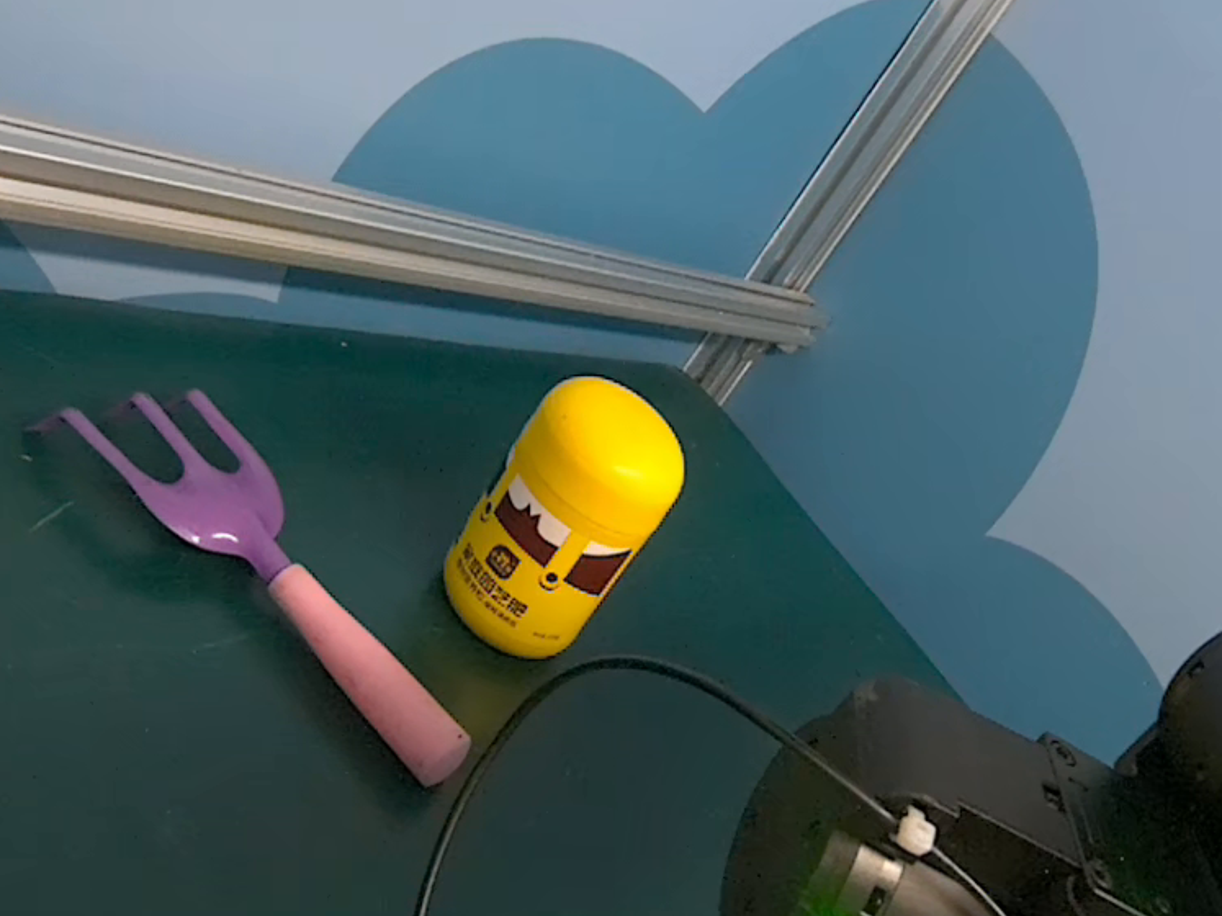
Input: What's the camera's distance to the fork in cm?
Output: 42.5 cm
Input: What's the distance between the yellow jar at (593, 475) and the fork at (221, 509) in cm?
Output: 14.4 cm
Input: How long is the yellow jar at its longest point in cm?
Output: 12.1 cm
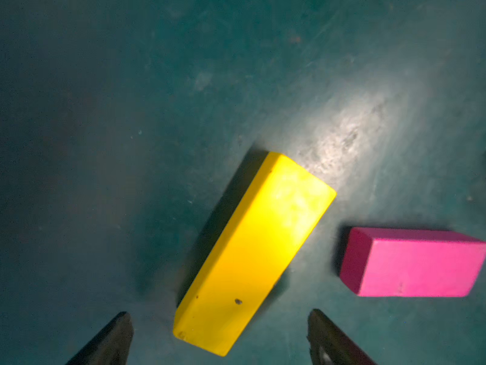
Input: What's the camera's distance to the back yellow block in cm?
Output: 7.8 cm
Input: How long is the back yellow block at its longest point in cm?
Output: 8.8 cm
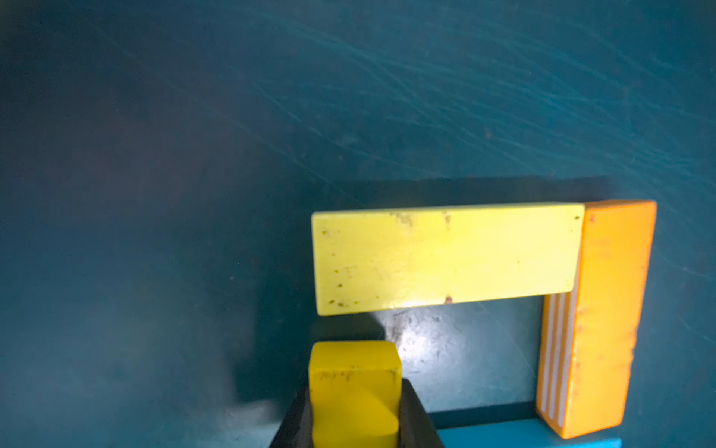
Input: What's the camera's distance to the back yellow block at (411, 257) in cm?
Output: 7.8 cm
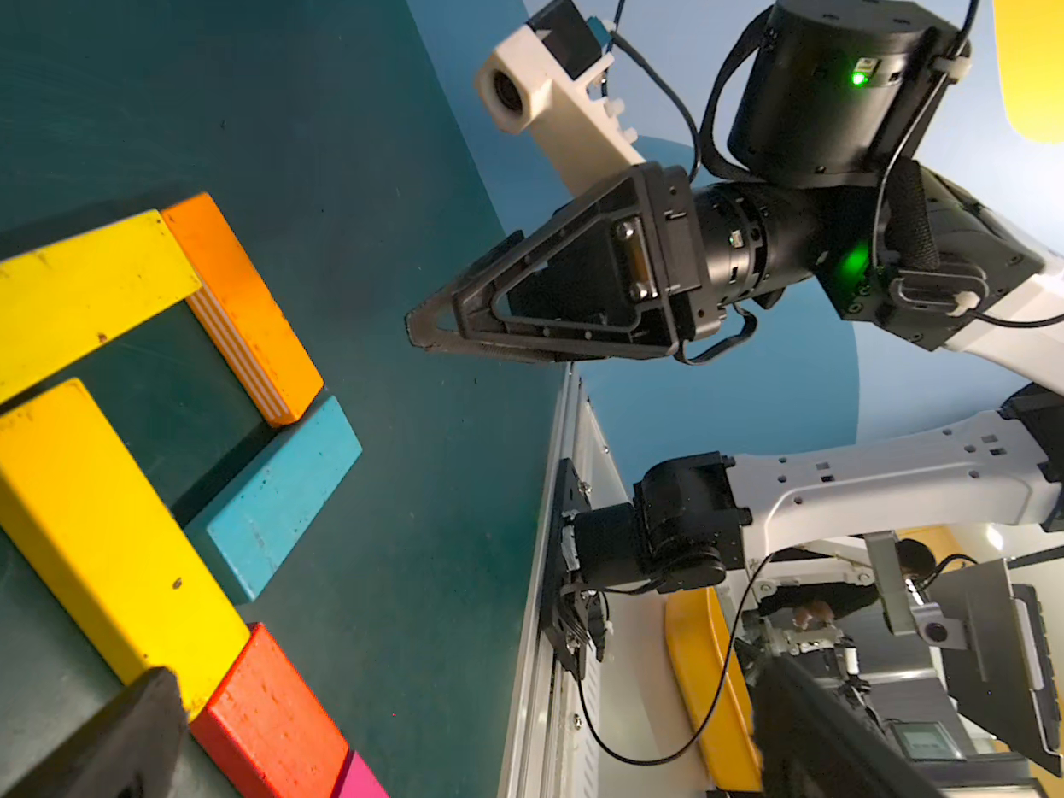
Input: What's the camera's distance to the yellow block at (48, 466) in cm?
Output: 14.0 cm
